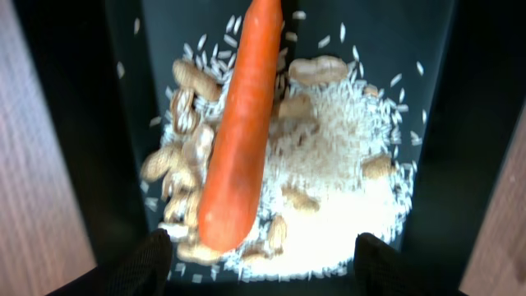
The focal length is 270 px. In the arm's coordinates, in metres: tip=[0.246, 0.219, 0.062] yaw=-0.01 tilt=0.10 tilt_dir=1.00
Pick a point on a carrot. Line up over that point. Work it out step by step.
Carrot: pixel (234, 178)
Where the gripper would land: (257, 188)
Offset right in the picture ~ -0.010 m
Offset up in the picture ~ 0.007 m
Picture right, in the arm's axes = (cos(yaw), sin(yaw)) = (cos(-0.01), sin(-0.01)) = (1.000, -0.010)
Picture up, in the arm's axes = (-sin(yaw), cos(yaw)) = (0.010, 1.000)
Move = offset right * picture right + offset up * picture up = -0.010 * (1.000, -0.010) + 0.007 * (0.010, 1.000) = (-0.010, 0.007) m
Goal = tip + move = (0.246, 0.219) + (-0.010, 0.007) = (0.236, 0.226) m
Length of the move = sqrt((-0.010)**2 + 0.007**2) = 0.012 m
Lined up already (within 0.02 m)? 0.012 < 0.02, so yes
